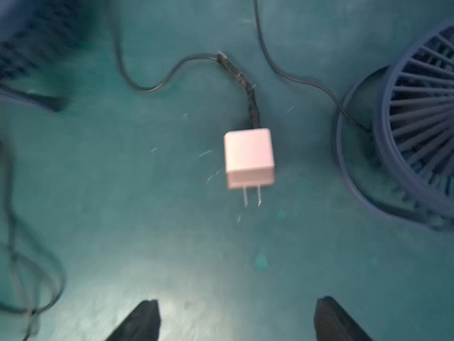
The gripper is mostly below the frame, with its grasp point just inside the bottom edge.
Right now, the loose pink plug near (249, 159) is thirteen centimetres from the gripper tips.
